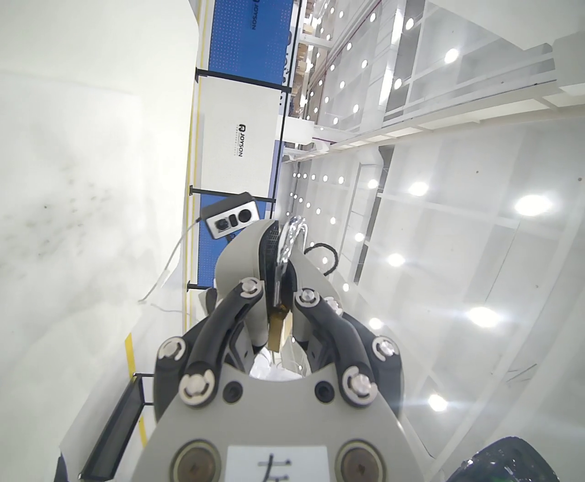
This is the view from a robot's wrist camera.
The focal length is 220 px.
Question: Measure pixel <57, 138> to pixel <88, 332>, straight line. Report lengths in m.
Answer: about 0.218 m

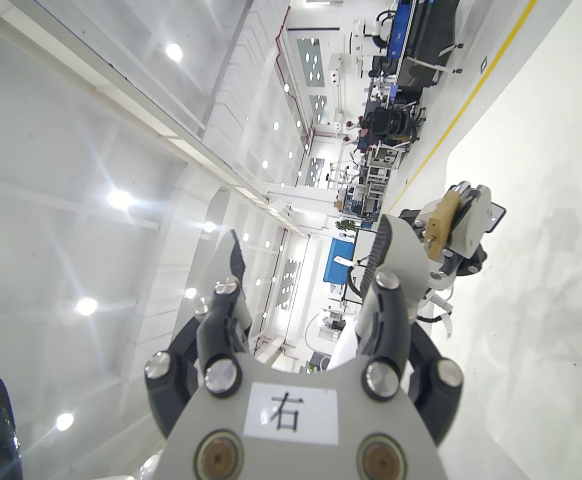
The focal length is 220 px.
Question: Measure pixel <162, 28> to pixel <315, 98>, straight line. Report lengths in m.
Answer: about 4.551 m

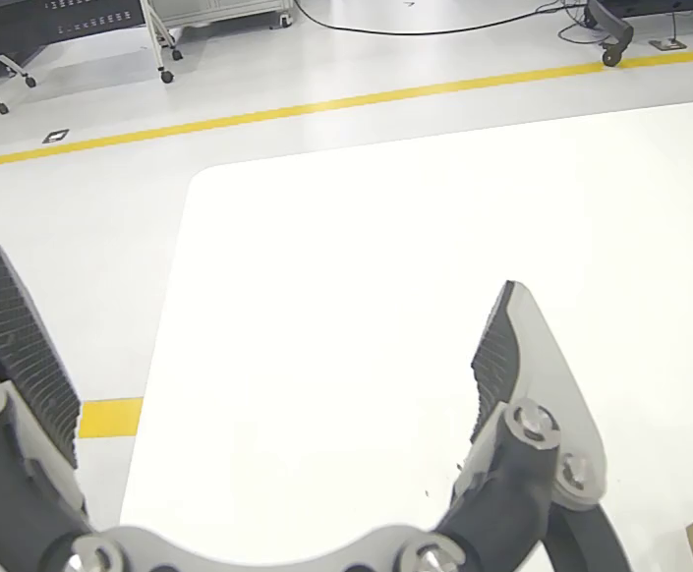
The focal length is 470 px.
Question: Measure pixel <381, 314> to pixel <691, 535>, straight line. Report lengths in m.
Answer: about 0.211 m

